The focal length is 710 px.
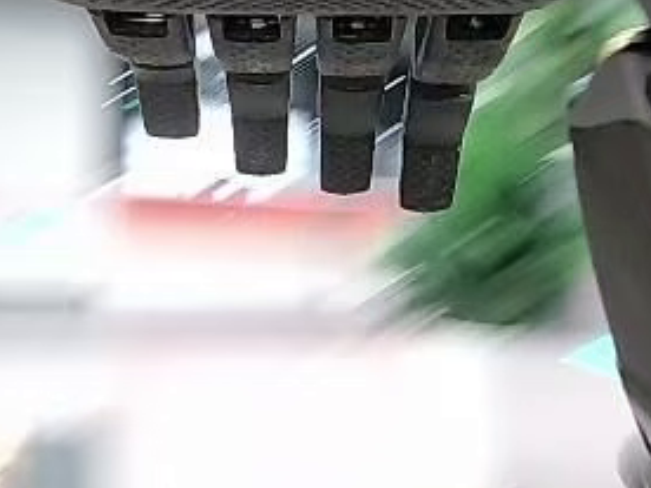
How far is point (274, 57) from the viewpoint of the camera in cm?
13.3

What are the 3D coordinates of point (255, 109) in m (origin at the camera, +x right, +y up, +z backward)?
(-0.016, 0.031, -0.161)

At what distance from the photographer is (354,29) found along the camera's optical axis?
0.372 feet

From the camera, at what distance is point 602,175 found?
7.5 cm

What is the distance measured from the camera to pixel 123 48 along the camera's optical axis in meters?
0.12

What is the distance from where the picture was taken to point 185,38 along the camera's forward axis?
12.3 centimetres

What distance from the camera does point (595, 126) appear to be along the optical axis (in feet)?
0.24

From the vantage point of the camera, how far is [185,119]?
6.48 inches

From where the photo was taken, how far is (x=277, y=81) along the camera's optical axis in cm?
14.8

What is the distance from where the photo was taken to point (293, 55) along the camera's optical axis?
5.65 inches
